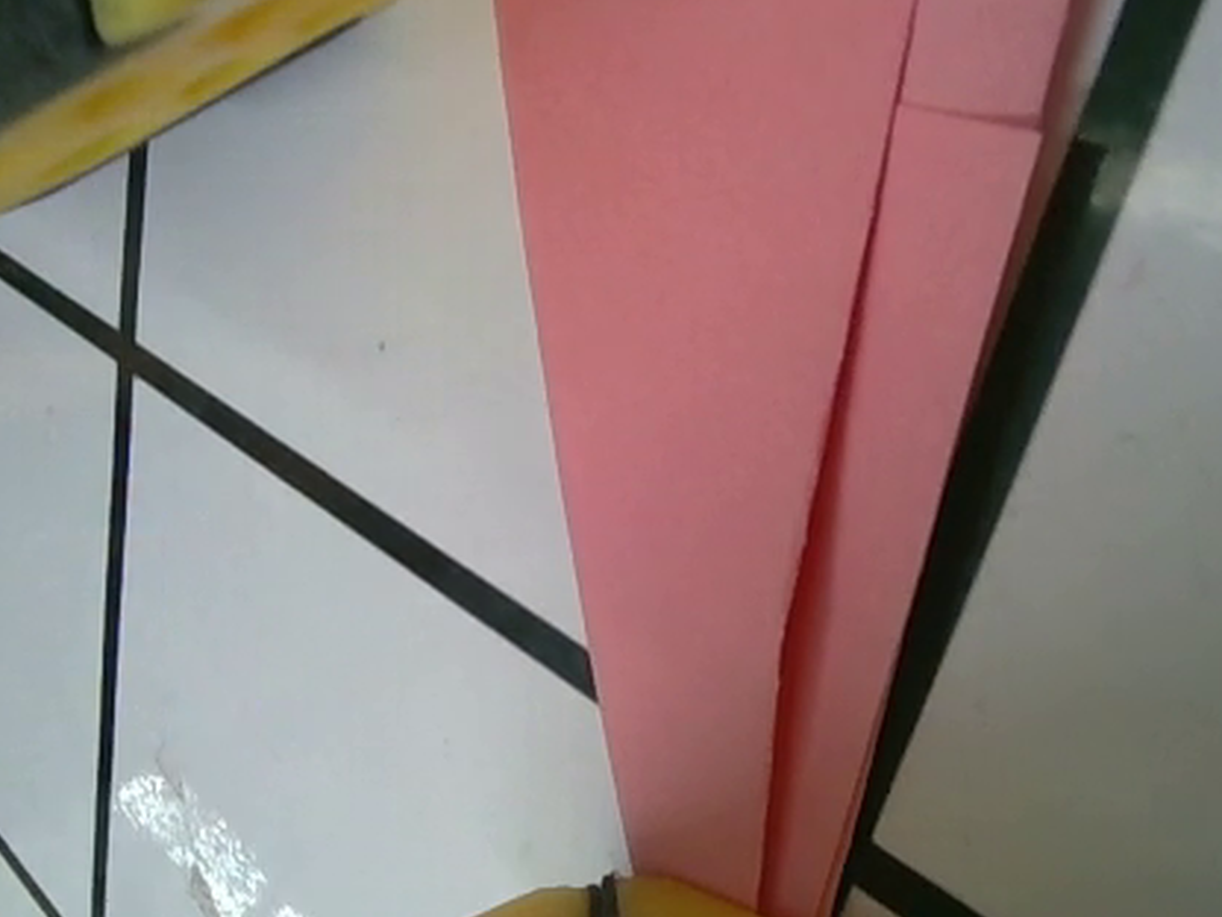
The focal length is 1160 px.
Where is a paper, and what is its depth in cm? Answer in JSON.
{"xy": [959, 171], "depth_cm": 6.5}
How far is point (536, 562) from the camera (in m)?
0.096
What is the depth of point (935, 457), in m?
0.069
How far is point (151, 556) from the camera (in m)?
0.141
